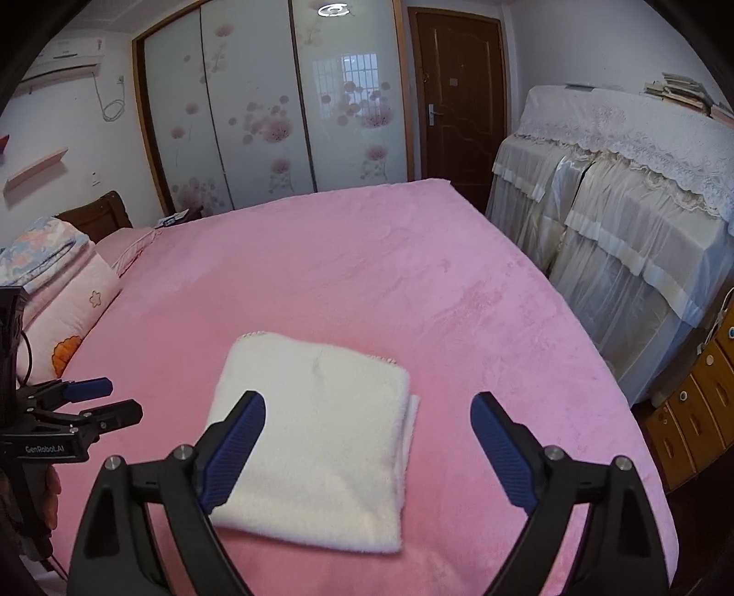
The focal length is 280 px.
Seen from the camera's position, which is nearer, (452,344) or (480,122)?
(452,344)

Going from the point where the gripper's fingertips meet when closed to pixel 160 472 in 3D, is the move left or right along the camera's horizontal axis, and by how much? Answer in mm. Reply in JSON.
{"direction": "left", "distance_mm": 61}

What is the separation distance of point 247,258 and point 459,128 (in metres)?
2.33

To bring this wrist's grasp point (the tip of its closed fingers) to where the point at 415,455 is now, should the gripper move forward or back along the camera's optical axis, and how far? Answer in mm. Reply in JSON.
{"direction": "forward", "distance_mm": 198}

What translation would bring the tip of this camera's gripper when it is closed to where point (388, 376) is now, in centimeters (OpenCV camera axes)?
(3.3, 5.6, 29.3)

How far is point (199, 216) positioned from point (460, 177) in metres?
2.36

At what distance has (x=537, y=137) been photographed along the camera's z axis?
1.07m

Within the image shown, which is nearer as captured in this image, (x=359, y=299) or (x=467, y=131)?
(x=359, y=299)

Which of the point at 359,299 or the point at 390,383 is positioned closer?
the point at 390,383

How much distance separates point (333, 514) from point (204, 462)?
0.935 ft

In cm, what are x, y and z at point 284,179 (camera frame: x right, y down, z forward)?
(-60.7, -100.6, 183.3)

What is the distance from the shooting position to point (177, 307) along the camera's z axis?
666 millimetres

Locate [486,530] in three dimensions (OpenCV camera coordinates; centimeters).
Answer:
(14.0, 25.1, 23.4)

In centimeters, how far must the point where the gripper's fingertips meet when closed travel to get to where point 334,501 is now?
24.9

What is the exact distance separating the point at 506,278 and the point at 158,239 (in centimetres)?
166.9

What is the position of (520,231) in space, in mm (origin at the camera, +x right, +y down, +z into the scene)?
(839, -456, 1316)

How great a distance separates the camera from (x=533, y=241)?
1.15 meters

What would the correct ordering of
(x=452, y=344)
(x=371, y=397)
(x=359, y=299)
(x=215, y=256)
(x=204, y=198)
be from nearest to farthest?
(x=371, y=397)
(x=452, y=344)
(x=359, y=299)
(x=215, y=256)
(x=204, y=198)

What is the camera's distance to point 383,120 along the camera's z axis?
1.58 metres

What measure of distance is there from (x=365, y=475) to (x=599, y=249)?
103.6 cm

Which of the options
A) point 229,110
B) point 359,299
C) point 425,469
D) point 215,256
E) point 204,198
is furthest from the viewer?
point 204,198

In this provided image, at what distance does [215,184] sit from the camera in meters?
1.80

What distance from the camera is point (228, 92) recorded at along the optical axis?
1.33 metres

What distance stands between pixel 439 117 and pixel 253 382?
2614 millimetres

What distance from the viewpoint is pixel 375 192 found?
1.20m

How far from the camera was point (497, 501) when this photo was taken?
0.26 meters

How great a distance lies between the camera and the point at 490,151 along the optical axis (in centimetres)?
219.6
